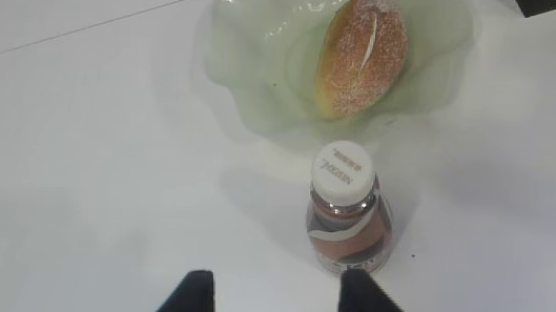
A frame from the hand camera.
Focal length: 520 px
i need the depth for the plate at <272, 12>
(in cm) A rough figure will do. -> 49 cm
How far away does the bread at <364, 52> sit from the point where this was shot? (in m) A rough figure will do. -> 0.40 m
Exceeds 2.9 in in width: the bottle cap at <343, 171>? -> No
